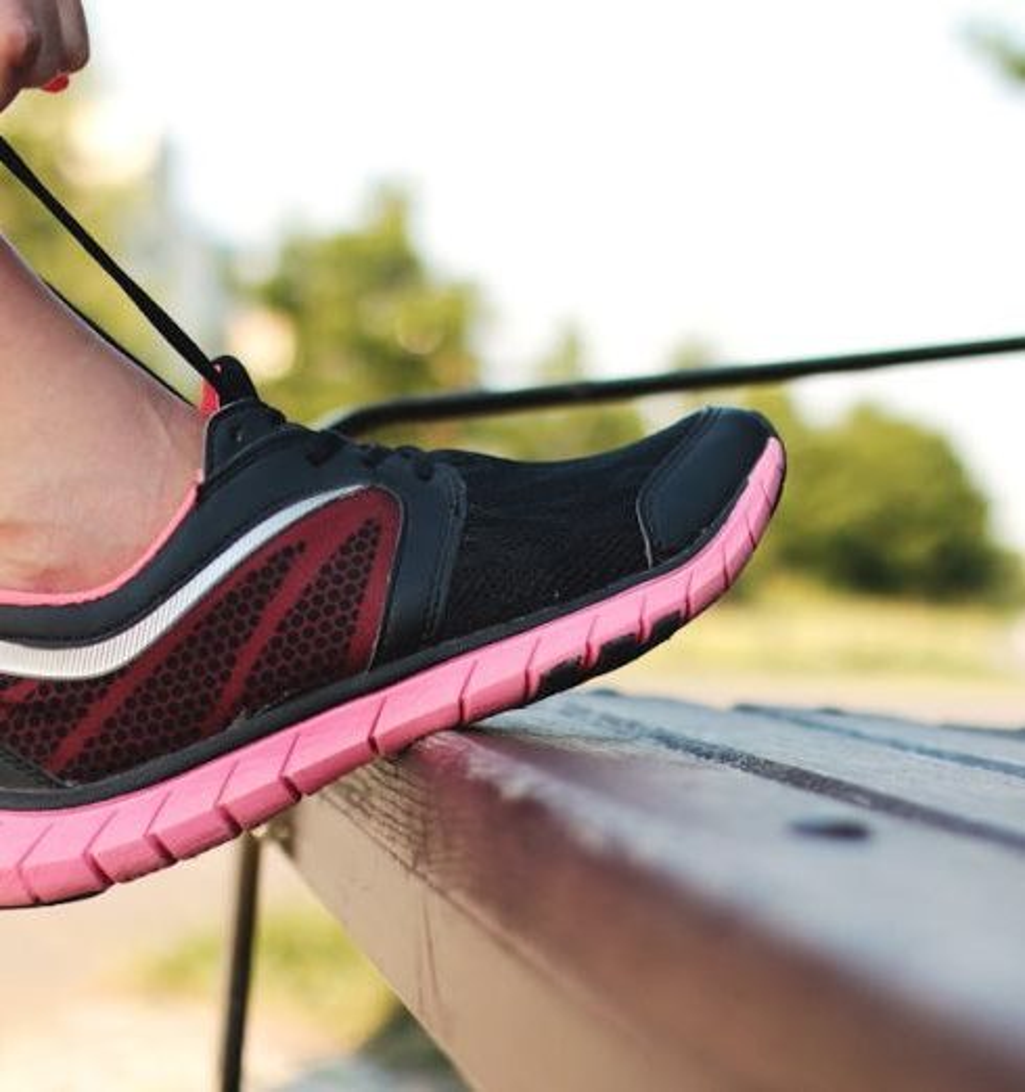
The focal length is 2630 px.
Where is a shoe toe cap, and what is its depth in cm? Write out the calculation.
Location: (699, 480)
Endpoints: (649, 551), (752, 413)
Size in pixels = √((752 - 649)² + (551 - 413)²) = 172 px
Real size ≈ 4.7 cm
Depth = focal length × real size / size in pixels = 2630 × 4.7 / 172 = 71.9 cm
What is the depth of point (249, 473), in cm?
68.9
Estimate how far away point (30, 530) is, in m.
0.695
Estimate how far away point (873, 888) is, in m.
0.429
